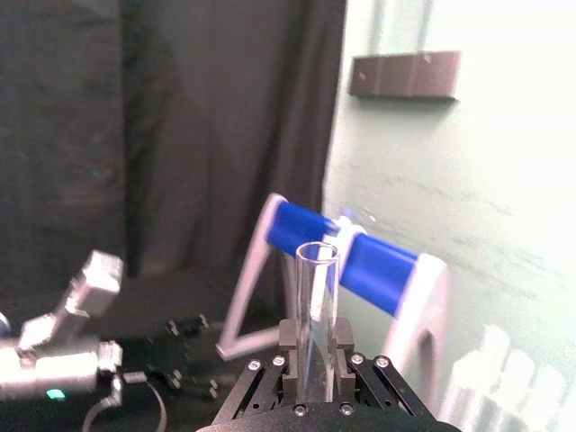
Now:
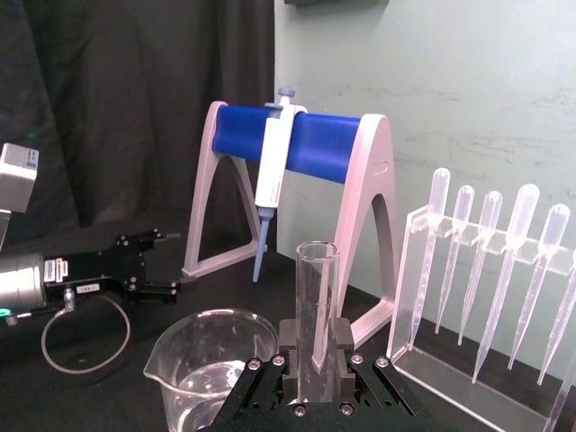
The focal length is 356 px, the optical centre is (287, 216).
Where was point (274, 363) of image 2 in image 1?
on the gripper
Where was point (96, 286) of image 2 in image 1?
[142, 375]
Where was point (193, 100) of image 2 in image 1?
[249, 171]
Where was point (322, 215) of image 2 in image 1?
hidden
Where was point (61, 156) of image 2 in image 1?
[124, 212]
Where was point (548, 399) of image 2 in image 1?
out of view
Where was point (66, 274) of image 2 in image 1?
[118, 361]
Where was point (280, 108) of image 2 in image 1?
[338, 229]
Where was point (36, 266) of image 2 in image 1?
[93, 352]
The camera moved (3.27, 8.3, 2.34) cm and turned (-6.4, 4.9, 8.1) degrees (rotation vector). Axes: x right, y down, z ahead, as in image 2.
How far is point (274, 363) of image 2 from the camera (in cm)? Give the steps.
In image 1: it moves with the camera, so can't triangulate
Estimated depth: about 13.8 cm
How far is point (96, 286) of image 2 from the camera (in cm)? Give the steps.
In image 1: (142, 375)
Lens distortion: small
Corrected for the turn = (142, 375) rotated by (6.4, -4.9, -8.1) degrees = (134, 355)
Parallax in y = 355 - 286 = 69 px
Pixels from centre = 355 - 216 = 139 px
Depth = (focal length * move down - pixels from centre * move ahead) / parallax = (356 * 8.3 - 139 * 2.34) / 69 = (2954.8 - 325.26) / 69 = 2629.54 / 69 = 38.1 cm
